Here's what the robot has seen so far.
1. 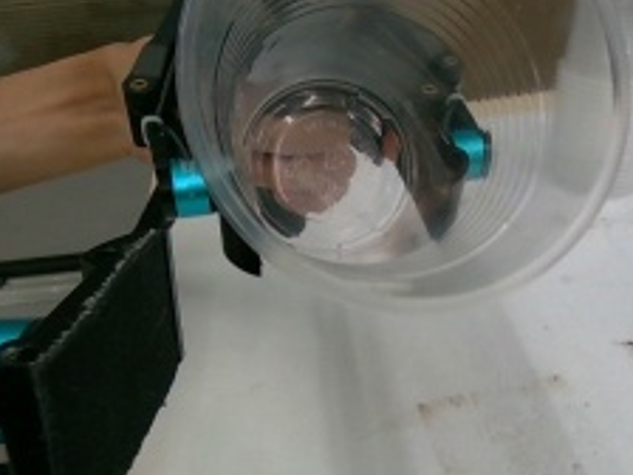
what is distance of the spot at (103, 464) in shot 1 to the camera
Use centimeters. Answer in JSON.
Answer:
{"answer_cm": 7.3}
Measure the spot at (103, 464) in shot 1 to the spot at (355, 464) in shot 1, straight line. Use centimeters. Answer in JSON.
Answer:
{"answer_cm": 22.1}
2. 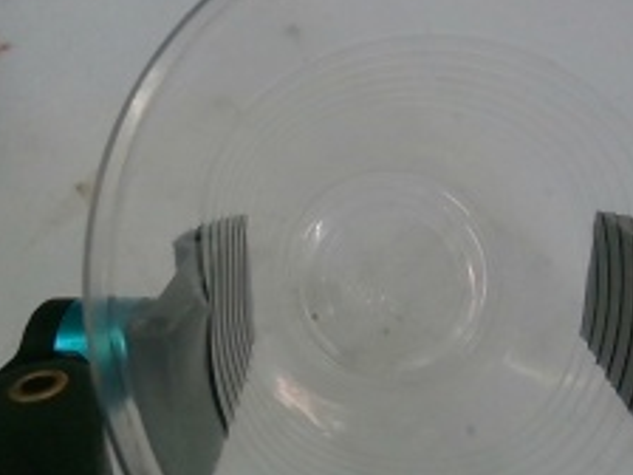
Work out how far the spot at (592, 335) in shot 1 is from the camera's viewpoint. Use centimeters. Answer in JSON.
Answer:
{"answer_cm": 32.4}
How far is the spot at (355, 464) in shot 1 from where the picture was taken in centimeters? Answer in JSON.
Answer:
{"answer_cm": 27.6}
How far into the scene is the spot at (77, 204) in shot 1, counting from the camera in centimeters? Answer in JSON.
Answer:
{"answer_cm": 194.3}
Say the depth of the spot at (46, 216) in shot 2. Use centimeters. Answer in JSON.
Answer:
{"answer_cm": 25.5}
